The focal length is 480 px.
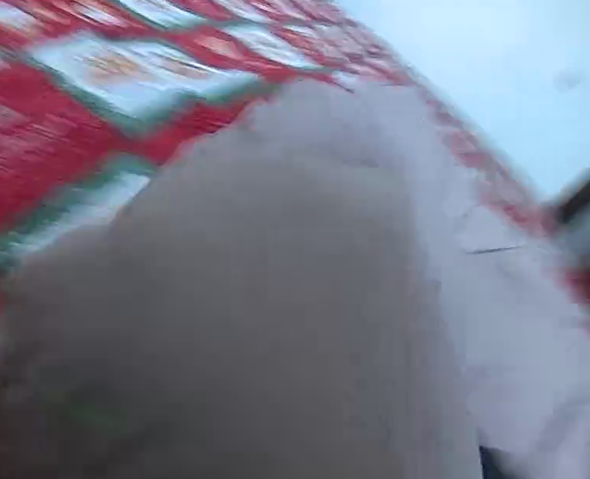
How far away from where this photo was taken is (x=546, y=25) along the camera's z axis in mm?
1763

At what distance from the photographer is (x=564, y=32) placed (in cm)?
175.1

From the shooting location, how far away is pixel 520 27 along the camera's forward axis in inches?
71.12

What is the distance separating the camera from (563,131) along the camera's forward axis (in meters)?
1.952

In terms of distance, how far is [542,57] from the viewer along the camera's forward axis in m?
1.835

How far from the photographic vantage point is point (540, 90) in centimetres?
190.6

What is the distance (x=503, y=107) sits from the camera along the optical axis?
78.38 inches

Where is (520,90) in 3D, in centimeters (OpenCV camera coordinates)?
(102.5, -70.5, 193.5)

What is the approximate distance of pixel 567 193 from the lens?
207.1 cm

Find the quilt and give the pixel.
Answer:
(232, 366)
